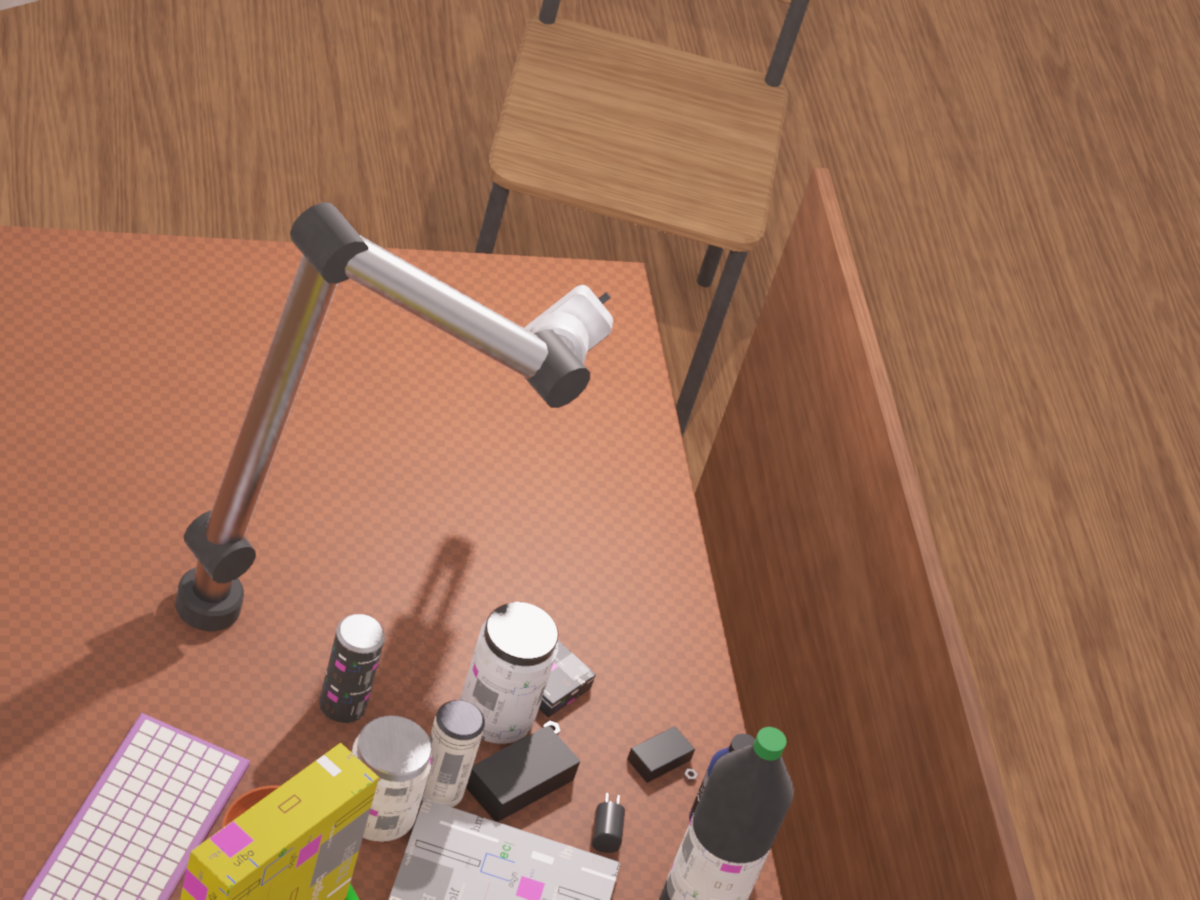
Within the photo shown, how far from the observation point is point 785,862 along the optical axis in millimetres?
3834

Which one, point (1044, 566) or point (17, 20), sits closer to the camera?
point (1044, 566)

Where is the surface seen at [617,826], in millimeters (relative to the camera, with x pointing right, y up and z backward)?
(19, -408, -3233)

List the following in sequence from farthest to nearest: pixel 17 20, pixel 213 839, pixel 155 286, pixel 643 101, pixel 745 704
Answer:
pixel 17 20 → pixel 643 101 → pixel 745 704 → pixel 155 286 → pixel 213 839

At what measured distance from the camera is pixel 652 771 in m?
3.31

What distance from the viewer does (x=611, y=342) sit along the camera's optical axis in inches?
149.24

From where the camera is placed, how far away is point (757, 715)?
3.97 m

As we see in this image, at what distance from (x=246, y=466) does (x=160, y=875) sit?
439mm

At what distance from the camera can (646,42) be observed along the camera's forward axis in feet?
15.87

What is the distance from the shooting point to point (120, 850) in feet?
10.15

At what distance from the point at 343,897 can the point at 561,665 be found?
1.508 feet

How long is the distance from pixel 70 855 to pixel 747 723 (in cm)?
119.6

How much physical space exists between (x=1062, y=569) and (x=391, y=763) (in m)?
2.03

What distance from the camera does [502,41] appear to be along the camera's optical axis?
5492 mm

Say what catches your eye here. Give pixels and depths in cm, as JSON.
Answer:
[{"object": "can", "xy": [453, 751], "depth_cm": 315.9}, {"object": "keyboard", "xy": [142, 818], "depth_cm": 312.6}]

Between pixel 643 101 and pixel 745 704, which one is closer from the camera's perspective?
pixel 745 704

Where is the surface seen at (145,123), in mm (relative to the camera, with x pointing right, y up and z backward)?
(-782, 562, -5129)

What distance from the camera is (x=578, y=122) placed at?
15.307ft
